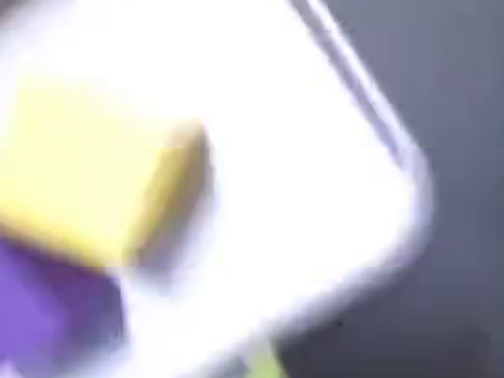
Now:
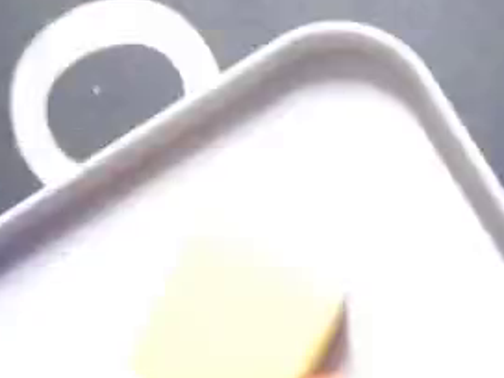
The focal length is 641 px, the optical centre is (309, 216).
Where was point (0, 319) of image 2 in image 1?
out of view
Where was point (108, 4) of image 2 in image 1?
out of view
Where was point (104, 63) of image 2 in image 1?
out of view
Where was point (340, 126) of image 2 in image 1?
out of view
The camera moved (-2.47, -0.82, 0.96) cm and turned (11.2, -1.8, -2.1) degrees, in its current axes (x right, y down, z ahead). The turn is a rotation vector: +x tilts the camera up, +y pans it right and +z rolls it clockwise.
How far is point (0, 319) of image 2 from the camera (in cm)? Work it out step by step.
Match in image 1: out of view, so can't triangulate
Estimated depth: about 11.9 cm
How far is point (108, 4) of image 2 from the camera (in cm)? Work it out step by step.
Match in image 1: out of view, so can't triangulate
Estimated depth: about 11.8 cm
